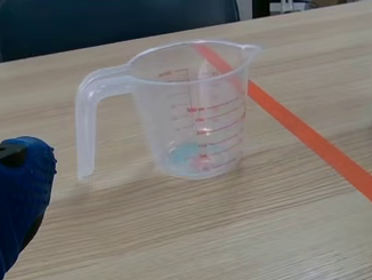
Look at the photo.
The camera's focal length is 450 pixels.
[INFO] depth reading for point (11,65): 640 millimeters
[INFO] point (329,148) observed depth: 371 millimeters
[INFO] point (64,245) vs point (105,192) farther: point (105,192)
[INFO] point (292,121) observed depth: 419 millimeters
[INFO] depth to point (156,224): 301 millimeters
[INFO] viewer distance to point (79,142): 343 millimeters
[INFO] point (64,245) to point (105,192) straight line: 60 millimeters
